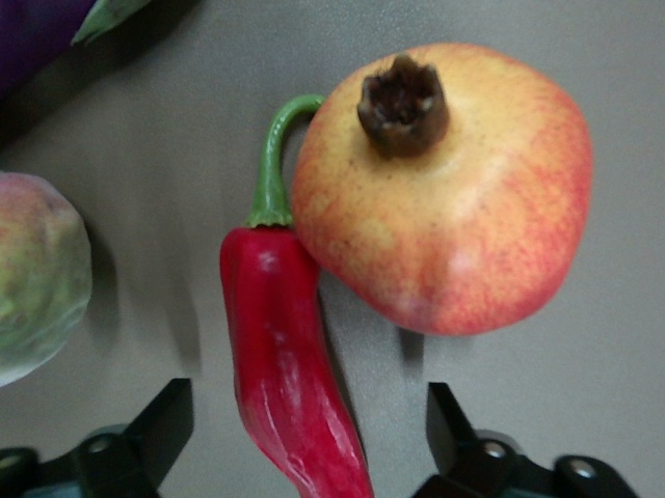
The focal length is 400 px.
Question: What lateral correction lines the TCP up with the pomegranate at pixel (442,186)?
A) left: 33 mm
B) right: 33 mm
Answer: B

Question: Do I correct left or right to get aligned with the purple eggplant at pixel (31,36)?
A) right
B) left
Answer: B

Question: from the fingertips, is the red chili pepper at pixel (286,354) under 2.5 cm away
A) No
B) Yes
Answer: A

